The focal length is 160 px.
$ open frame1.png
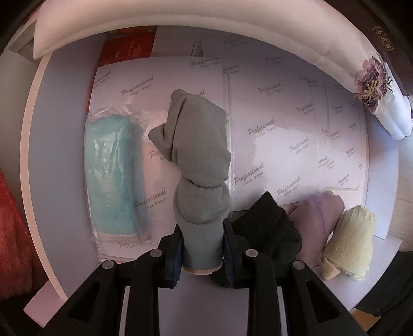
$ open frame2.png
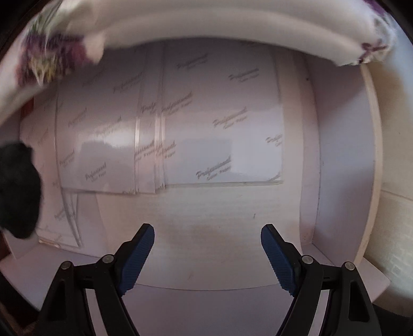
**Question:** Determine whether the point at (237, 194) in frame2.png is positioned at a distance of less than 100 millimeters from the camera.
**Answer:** No

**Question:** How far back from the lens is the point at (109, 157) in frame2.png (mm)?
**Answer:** 201

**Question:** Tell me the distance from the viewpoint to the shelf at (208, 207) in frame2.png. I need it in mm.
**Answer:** 212

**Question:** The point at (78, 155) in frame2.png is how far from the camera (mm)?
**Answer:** 197

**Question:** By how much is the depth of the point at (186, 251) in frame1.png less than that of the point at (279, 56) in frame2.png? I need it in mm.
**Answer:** 91

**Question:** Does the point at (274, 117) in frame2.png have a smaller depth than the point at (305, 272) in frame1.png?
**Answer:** No

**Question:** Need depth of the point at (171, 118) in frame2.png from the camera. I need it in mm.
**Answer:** 200

